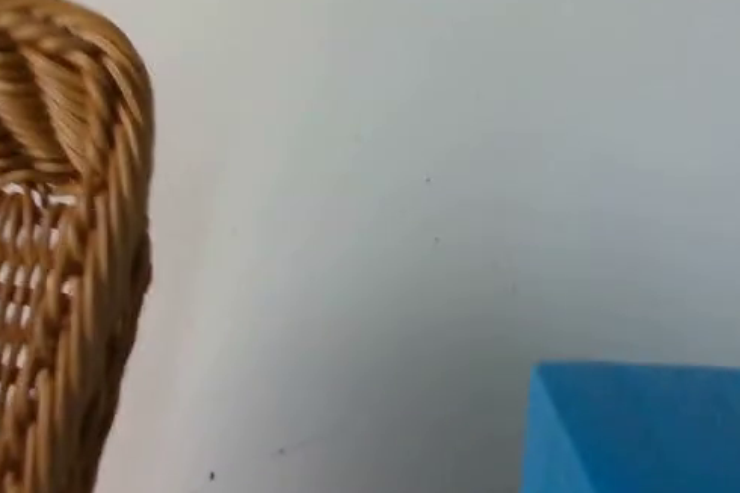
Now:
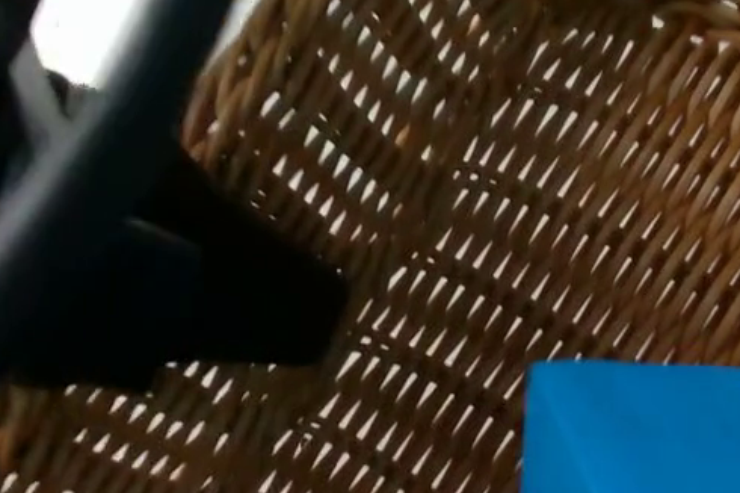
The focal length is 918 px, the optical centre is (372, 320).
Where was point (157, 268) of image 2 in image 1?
out of view
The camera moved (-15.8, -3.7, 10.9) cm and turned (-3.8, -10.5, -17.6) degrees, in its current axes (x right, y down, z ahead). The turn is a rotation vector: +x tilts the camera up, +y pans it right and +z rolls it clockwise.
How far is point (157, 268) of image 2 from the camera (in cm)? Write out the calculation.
In image 1: out of view, so can't triangulate
Depth ≈ 16.5 cm
